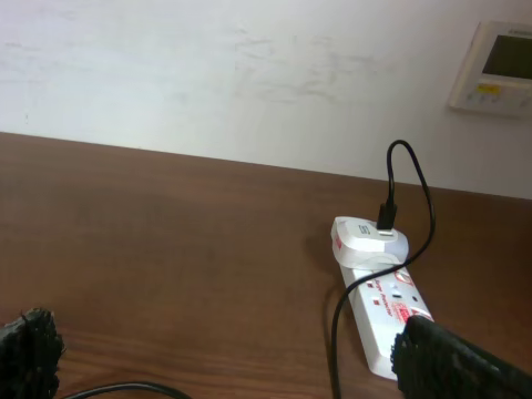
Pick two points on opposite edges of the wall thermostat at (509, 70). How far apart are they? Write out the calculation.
Actual size: about 13.1 cm
Edges: (504, 114), (515, 23)
Apparent size = sqrt((515 - 504)^2 + (114 - 23)^2) = 92 px
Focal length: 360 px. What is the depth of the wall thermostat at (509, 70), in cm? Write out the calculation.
Depth = focal length * actual size / apparent size = 360 * 13.1 / 92 = 51.3 cm
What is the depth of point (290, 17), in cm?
51.9
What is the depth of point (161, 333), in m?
0.299
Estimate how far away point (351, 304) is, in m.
0.343
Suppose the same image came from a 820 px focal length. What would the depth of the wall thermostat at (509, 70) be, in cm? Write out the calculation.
Depth = focal length * actual size / apparent size = 820 * 13.1 / 92 = 116.8 cm
